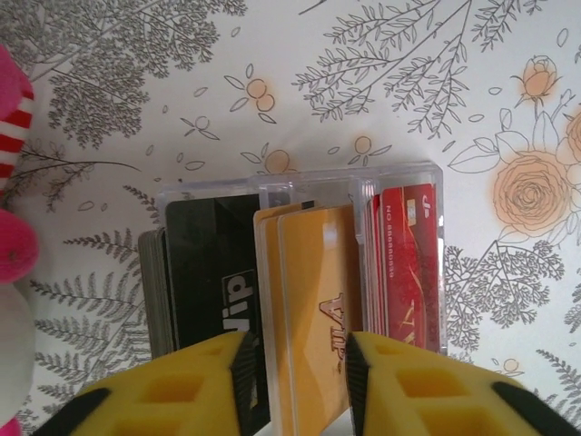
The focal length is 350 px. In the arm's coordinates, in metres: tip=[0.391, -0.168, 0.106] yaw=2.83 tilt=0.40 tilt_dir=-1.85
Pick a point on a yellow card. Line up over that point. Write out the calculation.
Yellow card: at (313, 300)
Going straight down, the gripper lands at: (300, 314)
Offset right in the image ≈ 0.004 m
Offset up in the image ≈ 0.002 m
Image right, in the arm's axes = (cos(yaw), sin(yaw)) = (cos(2.83), sin(2.83)) = (-0.952, 0.307)
Image up, in the arm's axes = (-sin(yaw), cos(yaw)) = (-0.307, -0.952)
Move = offset right × image right + offset up × image up = 0.004 × (-0.952, 0.307) + 0.002 × (-0.307, -0.952) = (-0.004, -0.001) m
Target = tip + move = (0.391, -0.168) + (-0.004, -0.001) = (0.387, -0.169) m
Length of the move = √((-0.004)² + (-0.001)²) = 0.004 m
Lined up before the move (within 0.02 m)? 0.004 < 0.02, so yes
